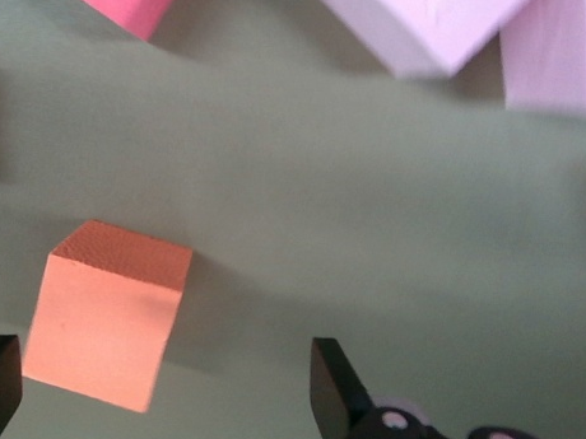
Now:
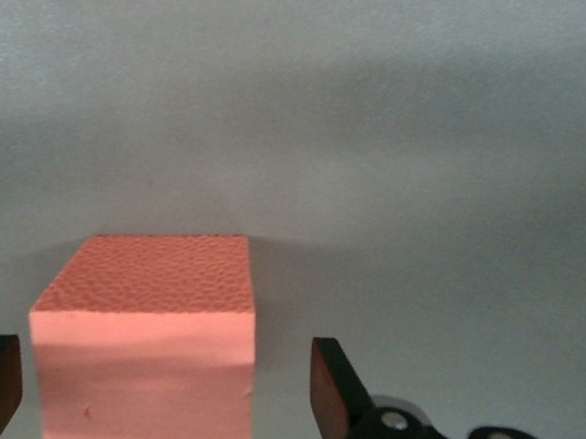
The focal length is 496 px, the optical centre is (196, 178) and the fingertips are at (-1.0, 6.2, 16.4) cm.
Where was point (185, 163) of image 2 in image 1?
[167, 190]
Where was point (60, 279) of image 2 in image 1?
[68, 240]
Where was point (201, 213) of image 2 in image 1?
[167, 226]
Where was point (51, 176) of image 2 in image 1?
[76, 171]
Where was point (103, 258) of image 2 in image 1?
[97, 236]
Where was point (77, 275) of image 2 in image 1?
[79, 241]
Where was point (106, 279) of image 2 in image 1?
[97, 248]
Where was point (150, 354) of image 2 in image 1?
[113, 301]
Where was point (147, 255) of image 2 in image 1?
[125, 242]
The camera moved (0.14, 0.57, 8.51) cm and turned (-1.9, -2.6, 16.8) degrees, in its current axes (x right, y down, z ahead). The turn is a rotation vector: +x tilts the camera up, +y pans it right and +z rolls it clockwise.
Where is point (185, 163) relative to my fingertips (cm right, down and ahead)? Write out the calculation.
Same point in image 1: (167, 190)
Lens distortion: small
Without the rotation = (167, 190) rotated by (1.9, 2.6, -16.8) degrees = (192, 178)
Disparity in y = 178 - 163 = 15 px
Pixels from centre = 178 - 178 = 0 px
Depth = (focal length × move down - pixels from centre × move ahead) / disparity = (496 × 0.57 - 0 × 8.51) / 15 = (282.72 - 0) / 15 = 282.72 / 15 = 18.8 cm
Right of the camera = (x - centre x) × depth / focal length = (185 - 196) × 18.8 / 496 = -0.4 cm
Down from the camera = (y - centre y) × depth / focal length = (163 - 178) × 18.8 / 496 = -0.6 cm
From the fingertips = (right, down, depth) - fingertips = (-0.4, -0.6, 18.8) - (-1.0, 6.2, 16.4) = (0.6, -6.8, 2.4) cm
Would closing now pinch that exact spot? no
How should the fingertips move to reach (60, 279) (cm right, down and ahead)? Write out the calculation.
Same point in image 1: (68, 240)
Lens distortion: small
Without the rotation = (68, 240) rotated by (1.9, 2.6, -16.8) degrees = (113, 254)
Disparity in x = 113 - 60 = 53 px
Pixels from centre = 113 - 196 = -83 px
Depth = (focal length × move right - pixels from centre × move ahead) / disparity = (496 × 0.14 - (-83) × 8.51) / 53 = (69.44 - (-706.33)) / 53 = 775.77 / 53 = 14.6 cm
Right of the camera = (x - centre x) × depth / focal length = (60 - 196) × 14.6 / 496 = -4.0 cm
Down from the camera = (y - centre y) × depth / focal length = (279 - 178) × 14.6 / 496 = 3.0 cm
From the fingertips = (right, down, depth) - fingertips = (-4.0, 3.0, 14.6) - (-1.0, 6.2, 16.4) = (-3.0, -3.2, -1.8) cm
Would closing now pinch that exact spot? no
